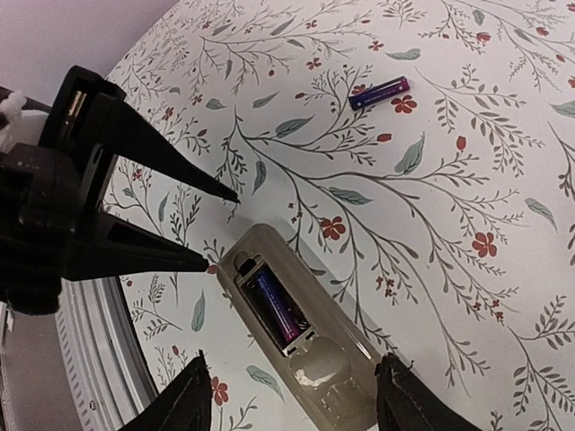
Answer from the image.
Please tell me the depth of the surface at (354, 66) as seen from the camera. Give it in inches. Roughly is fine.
9 inches.

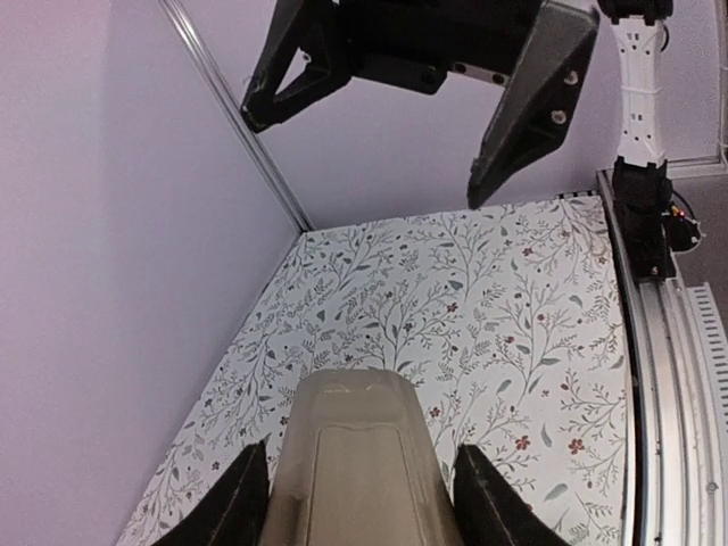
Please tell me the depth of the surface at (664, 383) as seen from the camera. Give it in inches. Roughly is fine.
14 inches.

